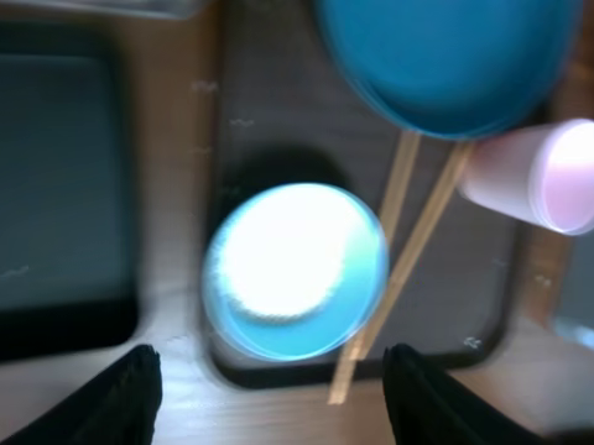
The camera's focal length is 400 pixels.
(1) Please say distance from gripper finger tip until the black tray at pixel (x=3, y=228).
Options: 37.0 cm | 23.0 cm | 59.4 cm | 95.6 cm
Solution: 23.0 cm
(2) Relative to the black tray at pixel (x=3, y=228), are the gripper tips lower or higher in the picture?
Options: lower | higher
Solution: lower
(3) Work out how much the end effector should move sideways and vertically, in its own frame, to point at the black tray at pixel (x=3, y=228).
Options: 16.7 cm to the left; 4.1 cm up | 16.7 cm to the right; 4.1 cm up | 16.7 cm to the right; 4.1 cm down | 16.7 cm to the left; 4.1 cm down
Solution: 16.7 cm to the left; 4.1 cm down
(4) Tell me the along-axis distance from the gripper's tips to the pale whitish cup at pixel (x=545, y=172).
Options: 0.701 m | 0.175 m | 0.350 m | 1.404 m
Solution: 0.175 m
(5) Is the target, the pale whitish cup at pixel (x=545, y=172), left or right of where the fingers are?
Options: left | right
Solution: right
